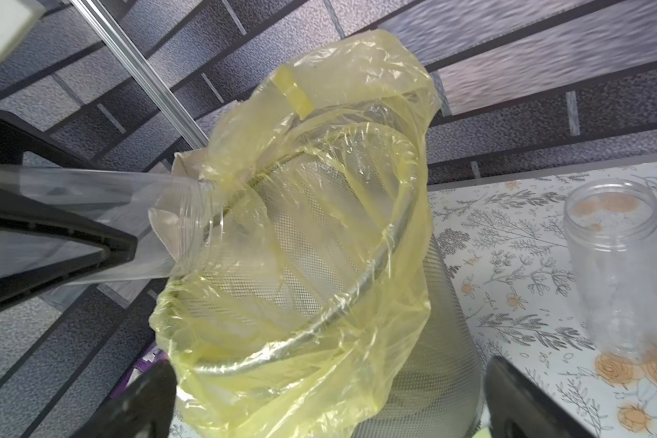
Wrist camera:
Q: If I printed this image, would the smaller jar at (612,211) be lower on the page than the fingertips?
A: no
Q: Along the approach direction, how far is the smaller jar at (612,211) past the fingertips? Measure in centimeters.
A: 13.9 cm
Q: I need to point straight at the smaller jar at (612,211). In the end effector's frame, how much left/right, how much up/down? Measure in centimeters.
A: 20.7 cm to the right, 2.2 cm down
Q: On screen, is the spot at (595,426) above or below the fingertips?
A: below
